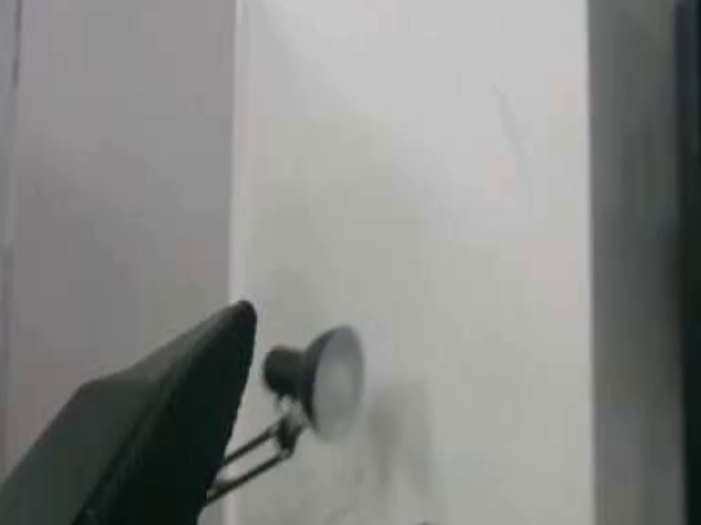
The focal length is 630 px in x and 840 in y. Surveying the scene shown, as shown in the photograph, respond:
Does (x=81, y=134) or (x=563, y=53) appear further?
(x=81, y=134)

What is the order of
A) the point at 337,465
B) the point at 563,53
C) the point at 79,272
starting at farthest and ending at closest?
the point at 79,272 > the point at 337,465 > the point at 563,53

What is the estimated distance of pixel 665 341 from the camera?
2.856 ft

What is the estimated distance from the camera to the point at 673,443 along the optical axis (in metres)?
0.876

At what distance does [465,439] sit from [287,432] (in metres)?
0.257

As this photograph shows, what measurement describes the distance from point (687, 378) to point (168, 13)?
1131mm

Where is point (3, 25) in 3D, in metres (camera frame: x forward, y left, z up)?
(1.282, 0.639, 0.334)

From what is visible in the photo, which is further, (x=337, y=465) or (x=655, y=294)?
(x=337, y=465)

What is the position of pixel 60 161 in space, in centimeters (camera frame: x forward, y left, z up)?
(130.4, 54.7, 14.5)

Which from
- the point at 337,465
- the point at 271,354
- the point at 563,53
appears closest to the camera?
the point at 563,53

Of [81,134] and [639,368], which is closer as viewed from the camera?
[639,368]

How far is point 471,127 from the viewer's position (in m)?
0.919

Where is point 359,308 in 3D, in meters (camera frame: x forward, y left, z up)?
(1.098, -0.020, -0.061)

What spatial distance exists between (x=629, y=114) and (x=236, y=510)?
0.991 meters

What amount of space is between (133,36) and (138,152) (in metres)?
0.178

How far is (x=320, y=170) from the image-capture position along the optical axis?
1.193 m

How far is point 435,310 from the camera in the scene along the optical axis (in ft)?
3.155

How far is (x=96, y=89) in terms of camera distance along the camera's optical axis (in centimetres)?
132.7

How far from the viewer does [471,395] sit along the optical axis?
901mm

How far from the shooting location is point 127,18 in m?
1.345

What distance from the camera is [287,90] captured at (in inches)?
50.55

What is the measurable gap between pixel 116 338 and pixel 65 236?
0.175 meters

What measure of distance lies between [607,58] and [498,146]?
6.90 inches
